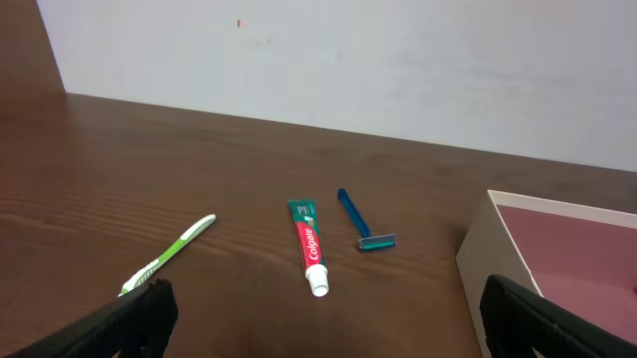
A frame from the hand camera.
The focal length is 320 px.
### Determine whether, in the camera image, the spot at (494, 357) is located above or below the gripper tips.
In the camera image, the spot at (494, 357) is below the gripper tips.

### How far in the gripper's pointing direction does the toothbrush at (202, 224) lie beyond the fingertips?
About 0.222 metres.

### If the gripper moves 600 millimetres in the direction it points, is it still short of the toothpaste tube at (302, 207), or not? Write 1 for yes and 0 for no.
0

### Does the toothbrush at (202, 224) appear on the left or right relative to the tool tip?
Left for the toothbrush at (202, 224).

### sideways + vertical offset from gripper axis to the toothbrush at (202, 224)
The in-plane displacement from the gripper axis to the toothbrush at (202, 224) amounts to 0.128 metres to the left and 0.124 metres down.

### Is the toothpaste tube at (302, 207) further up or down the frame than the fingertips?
The toothpaste tube at (302, 207) is further up in the frame.

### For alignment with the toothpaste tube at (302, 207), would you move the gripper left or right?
It's left for the toothpaste tube at (302, 207).

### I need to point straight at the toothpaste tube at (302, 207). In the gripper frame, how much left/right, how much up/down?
Shift 0.023 metres to the left and 0.127 metres down.

